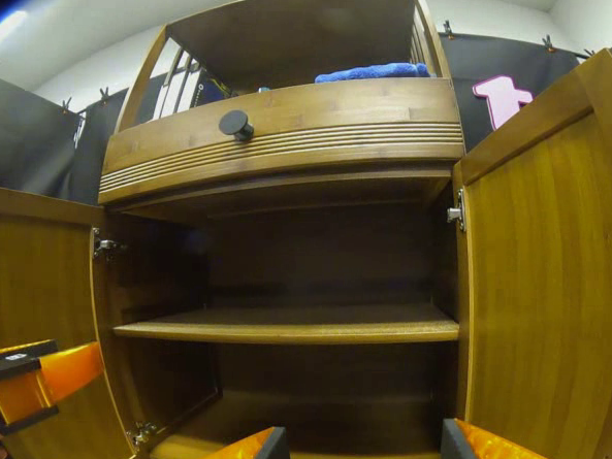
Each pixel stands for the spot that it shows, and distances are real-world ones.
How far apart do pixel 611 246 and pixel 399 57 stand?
3.130 feet

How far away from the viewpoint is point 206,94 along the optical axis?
62.7 cm

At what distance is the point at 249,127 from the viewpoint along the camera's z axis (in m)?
0.44

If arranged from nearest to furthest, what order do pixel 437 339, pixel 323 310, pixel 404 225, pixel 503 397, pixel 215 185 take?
1. pixel 503 397
2. pixel 437 339
3. pixel 215 185
4. pixel 323 310
5. pixel 404 225

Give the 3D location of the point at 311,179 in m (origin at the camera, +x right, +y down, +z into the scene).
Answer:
(0.006, -0.075, 0.439)

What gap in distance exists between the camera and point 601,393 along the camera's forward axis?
0.337 ft

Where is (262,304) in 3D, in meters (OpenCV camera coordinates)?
(-0.111, 0.209, 0.800)

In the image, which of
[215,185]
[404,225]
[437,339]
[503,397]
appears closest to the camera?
[503,397]

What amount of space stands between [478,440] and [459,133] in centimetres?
40.7

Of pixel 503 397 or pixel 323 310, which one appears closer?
pixel 503 397

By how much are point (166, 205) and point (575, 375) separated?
1.976 feet

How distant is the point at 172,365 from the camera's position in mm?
617

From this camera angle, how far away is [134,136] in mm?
508

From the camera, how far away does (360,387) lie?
732 millimetres

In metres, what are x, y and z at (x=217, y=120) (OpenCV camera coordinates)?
(-0.140, -0.195, 0.476)

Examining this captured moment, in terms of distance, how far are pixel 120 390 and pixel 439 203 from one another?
68.8 cm

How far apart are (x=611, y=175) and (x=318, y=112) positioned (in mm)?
382

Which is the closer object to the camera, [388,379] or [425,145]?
[425,145]

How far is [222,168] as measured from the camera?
0.45 m

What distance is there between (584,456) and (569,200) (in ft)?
0.60

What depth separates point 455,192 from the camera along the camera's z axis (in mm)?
381

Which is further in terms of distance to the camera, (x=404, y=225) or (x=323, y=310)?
(x=404, y=225)

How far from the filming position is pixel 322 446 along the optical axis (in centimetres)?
51.7
